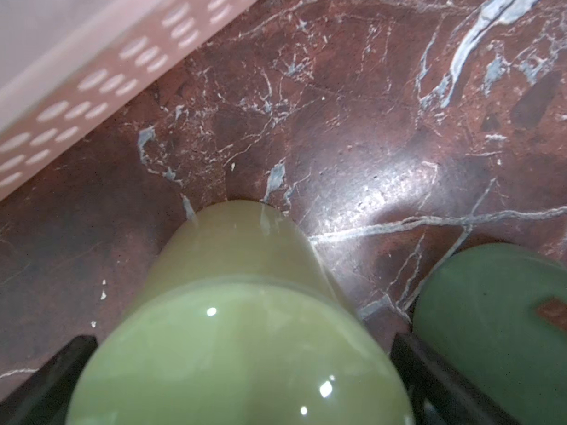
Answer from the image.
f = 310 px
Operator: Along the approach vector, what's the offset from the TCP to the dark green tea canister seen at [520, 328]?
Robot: 1.2 cm
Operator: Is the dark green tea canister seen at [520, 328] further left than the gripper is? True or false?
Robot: False
